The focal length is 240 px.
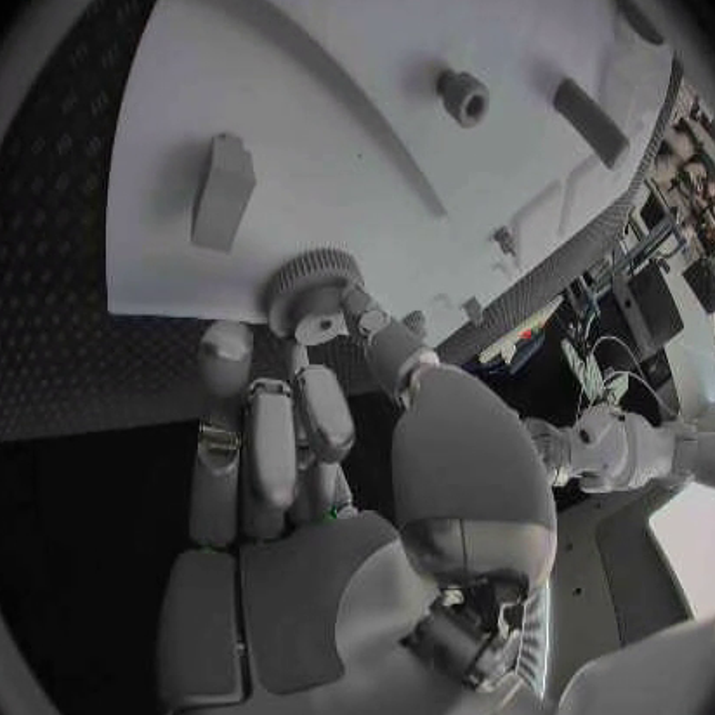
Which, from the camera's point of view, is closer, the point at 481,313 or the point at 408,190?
the point at 408,190

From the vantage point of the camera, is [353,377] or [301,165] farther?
[353,377]

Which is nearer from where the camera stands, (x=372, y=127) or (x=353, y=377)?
(x=372, y=127)

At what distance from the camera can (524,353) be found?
1.543 metres

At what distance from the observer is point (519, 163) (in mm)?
104

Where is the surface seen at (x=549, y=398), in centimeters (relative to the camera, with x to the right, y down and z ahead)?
(217.5, 33.1, 210.7)

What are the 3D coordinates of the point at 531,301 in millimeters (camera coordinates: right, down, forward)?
(403, -112, 451)

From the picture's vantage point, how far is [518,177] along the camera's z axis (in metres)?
0.115

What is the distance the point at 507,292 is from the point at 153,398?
0.450m

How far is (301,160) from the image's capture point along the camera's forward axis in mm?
75

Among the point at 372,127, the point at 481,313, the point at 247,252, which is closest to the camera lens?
the point at 372,127

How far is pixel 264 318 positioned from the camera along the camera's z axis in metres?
0.139

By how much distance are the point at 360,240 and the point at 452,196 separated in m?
0.055

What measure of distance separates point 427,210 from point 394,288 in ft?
0.206

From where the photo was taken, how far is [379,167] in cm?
9.0

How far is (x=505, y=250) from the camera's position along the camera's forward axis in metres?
0.164

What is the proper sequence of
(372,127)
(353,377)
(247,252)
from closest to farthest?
1. (372,127)
2. (247,252)
3. (353,377)

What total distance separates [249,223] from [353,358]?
0.191 m

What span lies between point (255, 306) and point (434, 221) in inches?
4.50

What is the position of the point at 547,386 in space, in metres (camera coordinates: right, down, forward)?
(2.154, 0.221, 2.127)

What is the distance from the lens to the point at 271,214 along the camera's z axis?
88mm

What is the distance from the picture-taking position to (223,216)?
0.053 meters

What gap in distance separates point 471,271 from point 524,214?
70 mm
